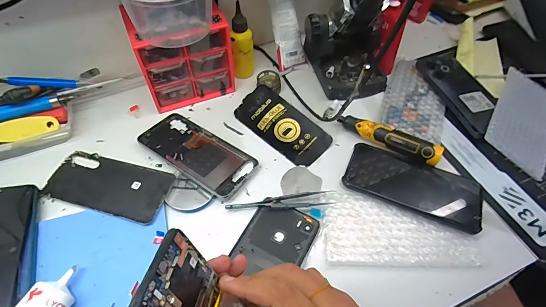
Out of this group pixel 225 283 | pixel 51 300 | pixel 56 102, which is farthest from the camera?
pixel 56 102

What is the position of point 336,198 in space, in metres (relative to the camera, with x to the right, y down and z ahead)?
(0.080, 0.057, 0.402)

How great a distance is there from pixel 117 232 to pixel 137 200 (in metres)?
0.042

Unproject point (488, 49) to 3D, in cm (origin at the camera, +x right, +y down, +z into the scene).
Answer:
(41.2, -19.9, 61.8)

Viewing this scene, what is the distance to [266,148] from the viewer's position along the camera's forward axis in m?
0.455

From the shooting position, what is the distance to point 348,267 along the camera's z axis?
1.173 ft

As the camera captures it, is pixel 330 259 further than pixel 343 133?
No

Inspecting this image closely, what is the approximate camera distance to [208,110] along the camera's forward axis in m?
0.497

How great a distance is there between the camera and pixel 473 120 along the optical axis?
0.466 m

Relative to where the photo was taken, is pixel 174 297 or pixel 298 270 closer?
pixel 174 297

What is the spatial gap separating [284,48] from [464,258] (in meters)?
0.382

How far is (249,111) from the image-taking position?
1.598ft

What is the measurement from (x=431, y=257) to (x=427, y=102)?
24.6cm

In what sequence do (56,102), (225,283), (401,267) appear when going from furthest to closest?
1. (56,102)
2. (401,267)
3. (225,283)

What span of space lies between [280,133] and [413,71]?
0.259 metres

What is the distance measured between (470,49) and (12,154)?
2.394 ft

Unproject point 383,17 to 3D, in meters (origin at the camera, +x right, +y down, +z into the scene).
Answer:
(0.169, -0.208, 0.494)

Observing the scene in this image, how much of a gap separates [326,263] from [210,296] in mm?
162

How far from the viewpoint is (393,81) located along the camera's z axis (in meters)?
0.525

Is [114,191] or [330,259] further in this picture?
[114,191]

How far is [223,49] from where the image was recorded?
1.493 ft

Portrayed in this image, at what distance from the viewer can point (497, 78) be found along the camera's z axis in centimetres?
54.9

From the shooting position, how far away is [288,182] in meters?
0.424
